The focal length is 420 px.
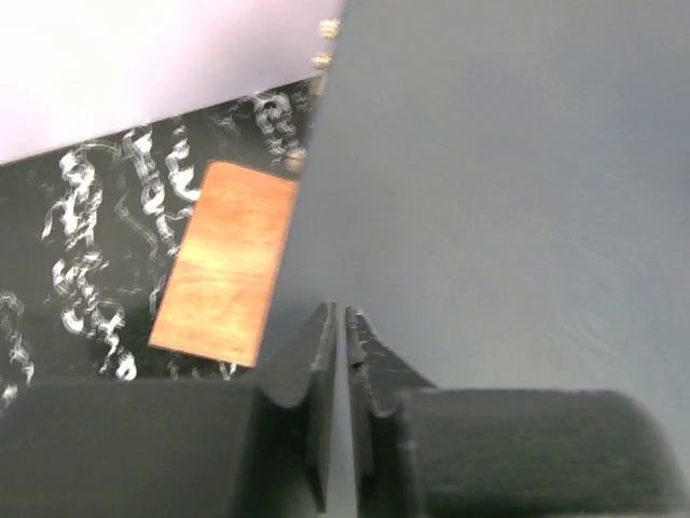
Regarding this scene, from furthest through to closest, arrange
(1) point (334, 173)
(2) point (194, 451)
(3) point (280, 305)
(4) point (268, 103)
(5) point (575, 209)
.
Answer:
1. (4) point (268, 103)
2. (5) point (575, 209)
3. (1) point (334, 173)
4. (3) point (280, 305)
5. (2) point (194, 451)

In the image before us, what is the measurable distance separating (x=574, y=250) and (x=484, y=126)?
76 mm

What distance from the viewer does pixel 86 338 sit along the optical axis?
435 millimetres

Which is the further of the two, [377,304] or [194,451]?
[377,304]

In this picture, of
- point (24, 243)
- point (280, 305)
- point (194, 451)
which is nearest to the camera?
point (194, 451)

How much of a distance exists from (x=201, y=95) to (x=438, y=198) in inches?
16.17

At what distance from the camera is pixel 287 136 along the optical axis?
53.3 cm

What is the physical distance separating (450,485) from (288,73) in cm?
57.3

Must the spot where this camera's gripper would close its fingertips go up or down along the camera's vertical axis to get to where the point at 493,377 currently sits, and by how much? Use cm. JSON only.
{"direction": "down", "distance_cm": 2.8}

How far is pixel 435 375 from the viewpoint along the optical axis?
0.556ft

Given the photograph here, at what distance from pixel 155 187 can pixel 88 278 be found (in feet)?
0.408

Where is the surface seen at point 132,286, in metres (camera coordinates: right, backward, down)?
(-0.233, -0.455, 0.026)

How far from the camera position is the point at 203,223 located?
0.477m

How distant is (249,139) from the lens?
52.2 cm

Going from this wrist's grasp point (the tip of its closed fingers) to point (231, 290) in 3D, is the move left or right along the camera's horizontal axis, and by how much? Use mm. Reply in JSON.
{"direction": "left", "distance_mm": 126}

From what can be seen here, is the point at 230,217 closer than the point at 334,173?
No

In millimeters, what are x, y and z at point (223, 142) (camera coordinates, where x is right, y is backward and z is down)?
(-151, -514, -147)

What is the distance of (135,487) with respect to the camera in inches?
1.15

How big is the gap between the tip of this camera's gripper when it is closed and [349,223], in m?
0.048

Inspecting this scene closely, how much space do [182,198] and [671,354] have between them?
0.466m

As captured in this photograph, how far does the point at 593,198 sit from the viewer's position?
0.708ft

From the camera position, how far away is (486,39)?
23.4 cm

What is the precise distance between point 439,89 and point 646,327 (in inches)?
6.08

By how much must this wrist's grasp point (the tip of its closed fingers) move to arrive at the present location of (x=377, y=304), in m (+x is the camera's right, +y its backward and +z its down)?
(0.015, -0.024, -0.002)

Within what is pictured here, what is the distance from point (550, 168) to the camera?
0.707ft

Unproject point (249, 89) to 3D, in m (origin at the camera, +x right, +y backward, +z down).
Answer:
(-0.122, -0.528, -0.219)
